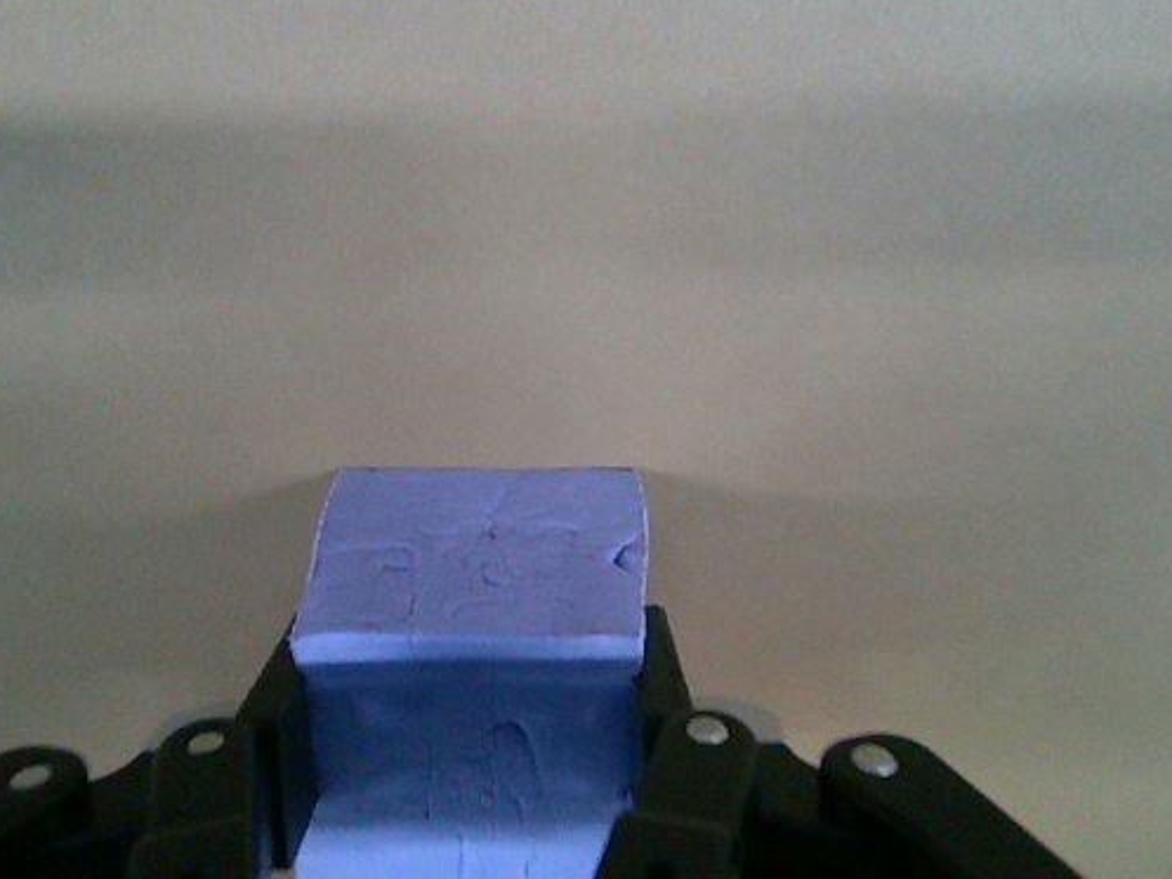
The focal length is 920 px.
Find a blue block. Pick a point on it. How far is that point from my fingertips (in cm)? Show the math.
Where the fingertips would meet: at (480, 649), depth: about 16.4 cm
Blue block: at (470, 625), depth: about 13.8 cm
Ahead = object depth - fingertip depth = 13.8 - 16.4 = -2.6 cm
Right of the fingertips: about 0.0 cm
Down from the fingertips: about -1.3 cm
Distance = sqrt(ahead^2 + right^2 + down^2) = sqrt((-2.6)^2 + 0.0^2 + (-1.3)^2) = 2.9 cm
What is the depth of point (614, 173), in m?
0.166
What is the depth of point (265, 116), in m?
0.161
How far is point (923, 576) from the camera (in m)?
0.196
